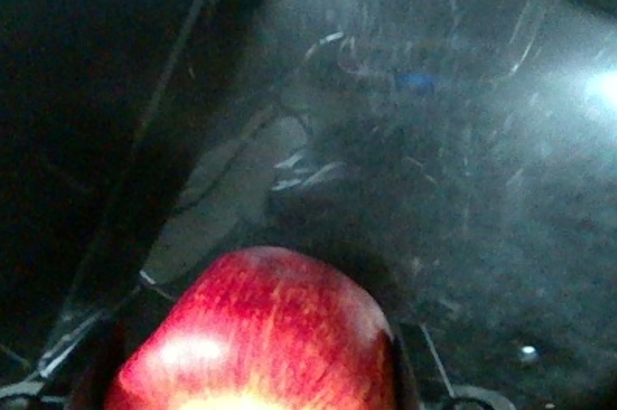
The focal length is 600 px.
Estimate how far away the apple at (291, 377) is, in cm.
13.4
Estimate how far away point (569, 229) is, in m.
0.185
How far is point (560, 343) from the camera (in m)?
0.191
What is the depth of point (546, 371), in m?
0.193
